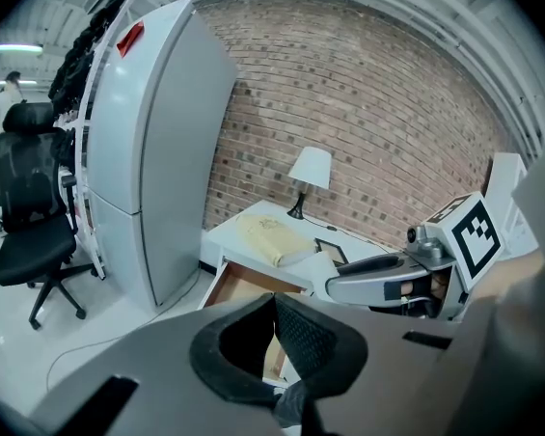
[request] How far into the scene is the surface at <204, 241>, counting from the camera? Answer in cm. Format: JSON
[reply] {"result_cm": 108.7}
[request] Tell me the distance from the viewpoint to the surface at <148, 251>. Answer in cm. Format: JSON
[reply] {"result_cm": 54.7}
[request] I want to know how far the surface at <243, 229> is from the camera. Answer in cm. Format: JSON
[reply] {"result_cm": 43.2}
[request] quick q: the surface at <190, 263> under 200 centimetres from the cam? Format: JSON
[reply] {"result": true}
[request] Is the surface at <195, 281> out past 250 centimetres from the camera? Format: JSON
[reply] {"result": false}
